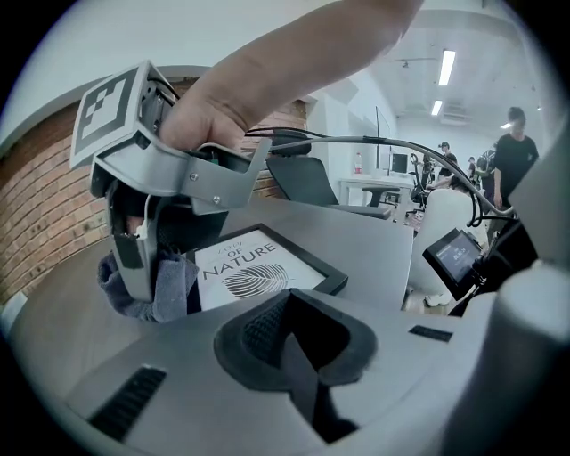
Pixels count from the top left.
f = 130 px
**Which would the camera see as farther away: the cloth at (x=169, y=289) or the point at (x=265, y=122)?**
point at (x=265, y=122)

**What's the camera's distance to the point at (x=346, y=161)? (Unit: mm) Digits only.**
1153

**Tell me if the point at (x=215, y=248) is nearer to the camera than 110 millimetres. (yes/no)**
no

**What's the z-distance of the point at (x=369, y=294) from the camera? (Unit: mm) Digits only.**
118

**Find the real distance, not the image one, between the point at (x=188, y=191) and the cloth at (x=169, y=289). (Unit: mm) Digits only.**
105

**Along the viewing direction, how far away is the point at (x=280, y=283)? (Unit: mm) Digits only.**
141

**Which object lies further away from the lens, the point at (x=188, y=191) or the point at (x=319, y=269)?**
point at (x=319, y=269)

